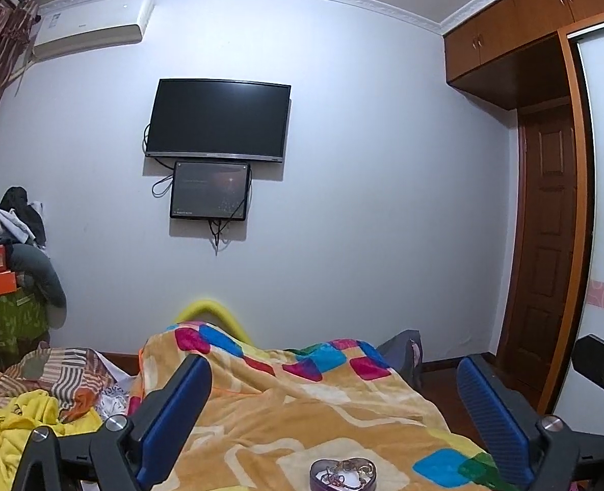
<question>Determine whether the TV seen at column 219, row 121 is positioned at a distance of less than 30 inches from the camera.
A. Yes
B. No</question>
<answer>B.</answer>
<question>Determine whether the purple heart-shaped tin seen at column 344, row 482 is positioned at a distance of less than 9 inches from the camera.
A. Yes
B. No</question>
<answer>B.</answer>
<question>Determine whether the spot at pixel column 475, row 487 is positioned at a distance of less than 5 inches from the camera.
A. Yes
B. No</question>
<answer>B.</answer>
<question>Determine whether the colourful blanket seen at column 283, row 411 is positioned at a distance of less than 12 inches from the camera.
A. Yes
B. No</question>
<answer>B.</answer>
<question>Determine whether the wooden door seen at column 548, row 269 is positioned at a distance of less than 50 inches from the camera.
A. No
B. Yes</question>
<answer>A.</answer>
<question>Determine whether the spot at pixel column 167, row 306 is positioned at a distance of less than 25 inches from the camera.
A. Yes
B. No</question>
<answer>B.</answer>
